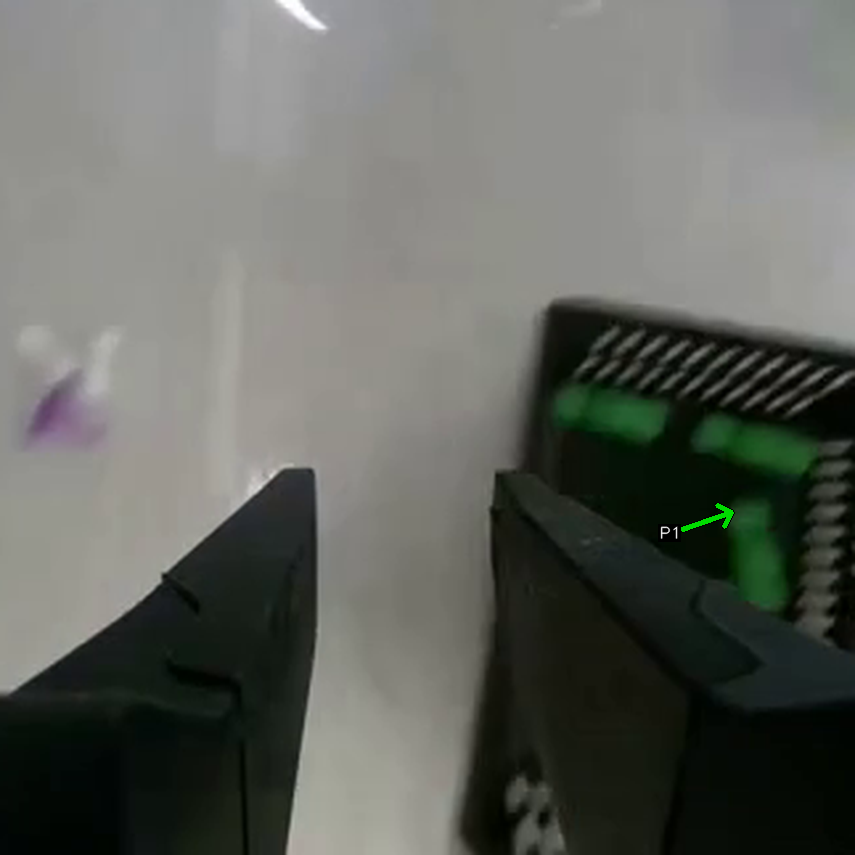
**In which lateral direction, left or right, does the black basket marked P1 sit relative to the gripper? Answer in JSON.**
{"result": "right"}

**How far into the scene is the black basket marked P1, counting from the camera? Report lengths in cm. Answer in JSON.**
{"result_cm": 27}

